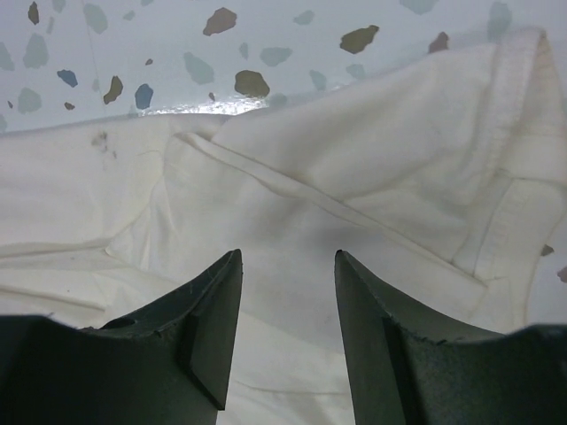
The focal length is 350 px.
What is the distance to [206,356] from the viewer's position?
0.089m

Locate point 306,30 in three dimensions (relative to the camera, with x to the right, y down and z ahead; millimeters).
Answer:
(9, -98, 181)

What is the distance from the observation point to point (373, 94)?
160mm

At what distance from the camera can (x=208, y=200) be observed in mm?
198

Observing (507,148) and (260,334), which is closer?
(507,148)

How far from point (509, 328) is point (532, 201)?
0.071 m

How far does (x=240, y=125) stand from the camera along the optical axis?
0.583ft

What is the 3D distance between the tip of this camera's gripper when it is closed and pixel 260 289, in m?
0.082

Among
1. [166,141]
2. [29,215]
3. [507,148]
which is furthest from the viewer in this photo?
[29,215]

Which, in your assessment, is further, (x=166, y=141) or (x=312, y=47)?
(x=166, y=141)

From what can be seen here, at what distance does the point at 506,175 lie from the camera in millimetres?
174

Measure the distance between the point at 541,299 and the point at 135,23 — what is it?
277 millimetres

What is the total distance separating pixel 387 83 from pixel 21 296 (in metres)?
0.322

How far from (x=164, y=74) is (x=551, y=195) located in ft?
0.724

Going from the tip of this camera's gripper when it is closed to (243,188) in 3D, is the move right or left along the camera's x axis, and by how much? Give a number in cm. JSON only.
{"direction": "left", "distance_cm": 2.4}

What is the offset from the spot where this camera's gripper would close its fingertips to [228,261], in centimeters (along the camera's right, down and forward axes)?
(-2.2, -0.2, -2.1)

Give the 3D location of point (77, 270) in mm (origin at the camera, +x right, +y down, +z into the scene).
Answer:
(-161, 40, 262)

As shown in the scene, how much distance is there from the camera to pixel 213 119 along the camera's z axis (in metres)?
0.199

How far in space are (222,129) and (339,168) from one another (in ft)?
0.210

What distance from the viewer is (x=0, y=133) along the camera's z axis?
0.248 m

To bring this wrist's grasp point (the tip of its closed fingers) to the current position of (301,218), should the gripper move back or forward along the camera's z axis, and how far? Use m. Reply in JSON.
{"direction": "forward", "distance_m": 0.046}

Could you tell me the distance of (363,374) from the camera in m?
0.095

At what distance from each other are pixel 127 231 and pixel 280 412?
16.7 cm

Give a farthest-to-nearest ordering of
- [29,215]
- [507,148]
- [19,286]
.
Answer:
[19,286] > [29,215] > [507,148]

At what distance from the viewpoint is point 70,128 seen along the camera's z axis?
23.2 cm

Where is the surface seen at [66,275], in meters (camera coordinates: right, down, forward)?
(-0.173, 0.045, 0.266)

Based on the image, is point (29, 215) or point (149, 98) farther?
point (29, 215)
